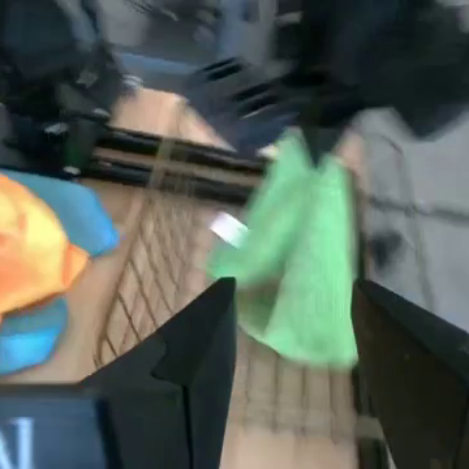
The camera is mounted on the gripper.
**Should you shift left or right to be lined up with the green towel seen at x=306, y=266?**
right

**Please report the distance between the lens and the green towel seen at x=306, y=266.**
29.9 centimeters

